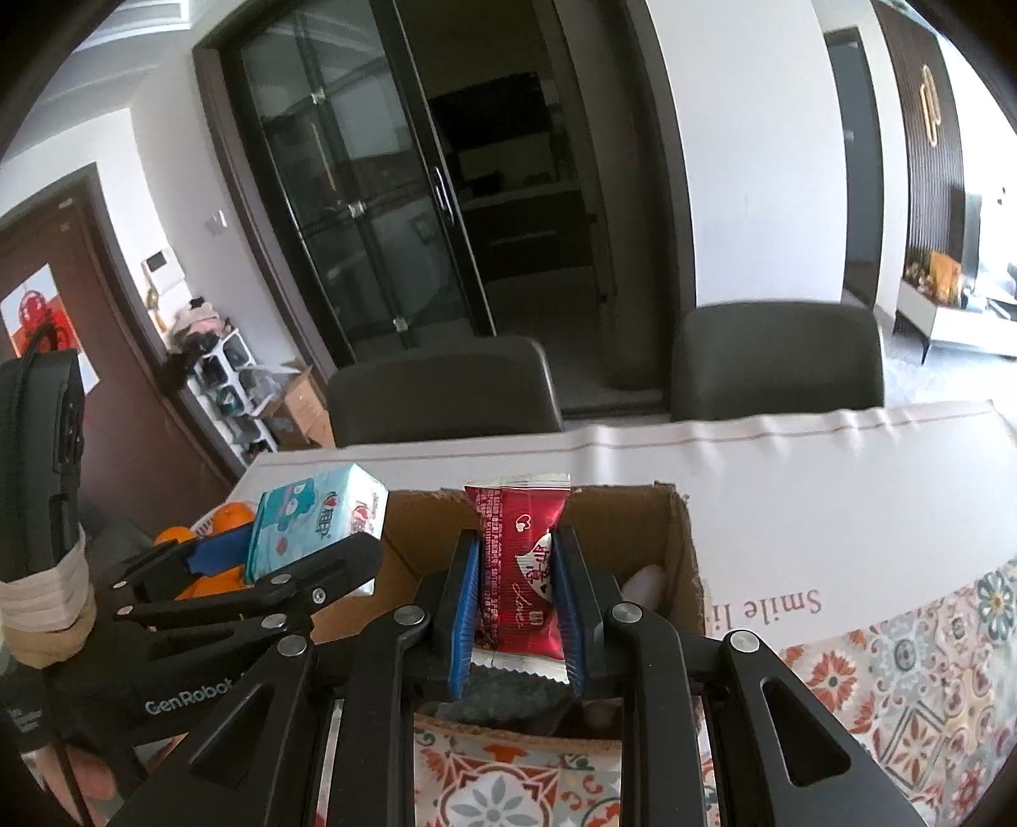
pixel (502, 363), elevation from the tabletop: 0.091 meters
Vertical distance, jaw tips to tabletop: 0.226 meters
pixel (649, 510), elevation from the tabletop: 0.134 meters
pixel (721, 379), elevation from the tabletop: 0.027 meters
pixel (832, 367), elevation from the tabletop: 0.032 meters
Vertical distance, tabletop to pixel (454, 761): 0.000 meters
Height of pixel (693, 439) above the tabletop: 0.000 meters
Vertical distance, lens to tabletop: 0.335 meters
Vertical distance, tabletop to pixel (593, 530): 0.115 meters
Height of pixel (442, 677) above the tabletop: 0.261 meters
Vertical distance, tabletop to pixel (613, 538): 0.106 meters
